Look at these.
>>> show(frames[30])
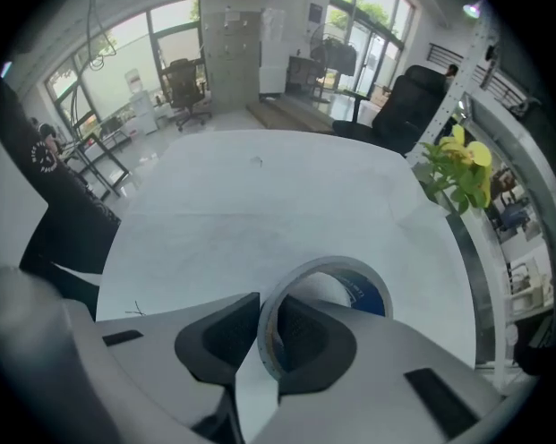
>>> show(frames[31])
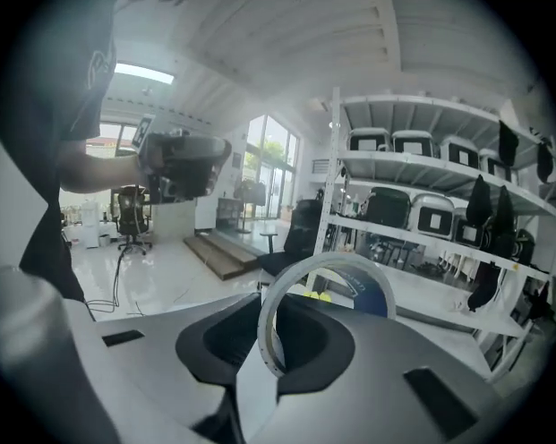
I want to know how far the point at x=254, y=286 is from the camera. 1647 mm
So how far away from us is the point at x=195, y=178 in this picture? 209 mm
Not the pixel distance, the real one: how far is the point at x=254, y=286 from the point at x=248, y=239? 1225 mm
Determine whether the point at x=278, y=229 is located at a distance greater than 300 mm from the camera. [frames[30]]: Nope
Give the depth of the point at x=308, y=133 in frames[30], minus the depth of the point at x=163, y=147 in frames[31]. 124 mm
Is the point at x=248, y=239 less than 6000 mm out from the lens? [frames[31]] Yep
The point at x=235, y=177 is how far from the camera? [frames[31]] 3803 mm
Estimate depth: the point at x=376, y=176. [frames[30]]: 230 mm
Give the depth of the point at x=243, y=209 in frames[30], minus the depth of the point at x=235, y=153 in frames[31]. -3466 mm
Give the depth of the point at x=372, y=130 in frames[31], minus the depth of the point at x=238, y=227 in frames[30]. 574 mm
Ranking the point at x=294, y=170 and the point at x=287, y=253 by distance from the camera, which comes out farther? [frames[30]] The point at x=294, y=170
